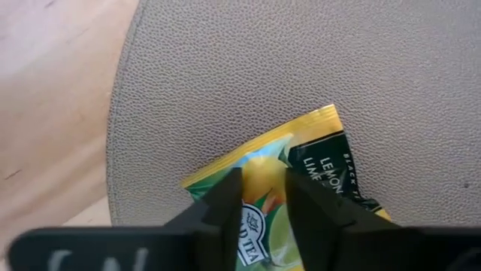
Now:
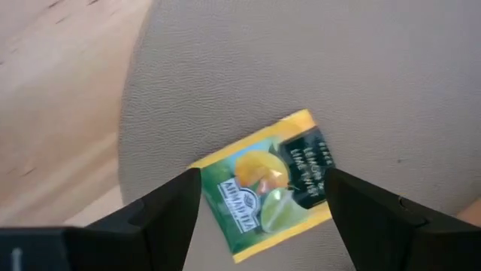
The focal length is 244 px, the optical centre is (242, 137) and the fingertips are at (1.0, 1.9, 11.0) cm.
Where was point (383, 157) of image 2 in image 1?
[444, 178]
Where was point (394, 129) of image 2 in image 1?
[459, 140]
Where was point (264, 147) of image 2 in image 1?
[274, 153]
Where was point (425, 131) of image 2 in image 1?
out of view
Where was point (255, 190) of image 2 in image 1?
[260, 207]
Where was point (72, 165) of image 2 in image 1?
[56, 171]
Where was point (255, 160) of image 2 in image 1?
[263, 169]
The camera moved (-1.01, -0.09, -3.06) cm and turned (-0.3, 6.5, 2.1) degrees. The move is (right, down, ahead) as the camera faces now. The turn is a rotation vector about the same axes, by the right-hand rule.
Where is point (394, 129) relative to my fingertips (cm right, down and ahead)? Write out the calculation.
In image 1: (459, 140)
Lens distortion: small
With the camera's turn undone = (459, 140) rotated by (0.3, -6.5, -2.1) degrees = (414, 132)
Disparity in x = 414 - 394 = 20 px
Pixels from centre = 414 - 242 = 172 px
Depth = (focal length × move right - pixels from centre × move ahead) / disparity = (244 × (-1.01) - 172 × (-3.06)) / 20 = (-246.44 - (-526.32)) / 20 = 279.88 / 20 = 14.0 cm
Right of the camera = (x - centre x) × depth / focal length = (394 - 242) × 14.0 / 244 = 8.7 cm
Down from the camera = (y - centre y) × depth / focal length = (129 - 137) × 14.0 / 244 = -0.5 cm
Offset = (right, down, depth) - fingertips = (8.7, -0.5, 14.0) - (1.0, 1.9, 11.0) = (7.7, -2.4, 3.0) cm
Between the fingers? no
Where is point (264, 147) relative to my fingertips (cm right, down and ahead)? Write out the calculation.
In image 1: (274, 153)
Lens distortion: small
With the camera's turn undone = (274, 153) rotated by (0.3, -6.5, -2.1) degrees = (247, 151)
Disparity in x = 247 - 264 = -17 px
Pixels from centre = 247 - 242 = 5 px
Depth = (focal length × move right - pixels from centre × move ahead) / disparity = (244 × (-1.01) - 5 × (-3.06)) / (-17) = (-246.44 - (-15.3)) / (-17) = -231.14 / (-17) = 13.6 cm
Right of the camera = (x - centre x) × depth / focal length = (264 - 242) × 13.6 / 244 = 1.2 cm
Down from the camera = (y - centre y) × depth / focal length = (147 - 137) × 13.6 / 244 = 0.6 cm
Offset = (right, down, depth) - fingertips = (1.2, 0.6, 13.6) - (1.0, 1.9, 11.0) = (0.2, -1.3, 2.6) cm
Between the fingers? no
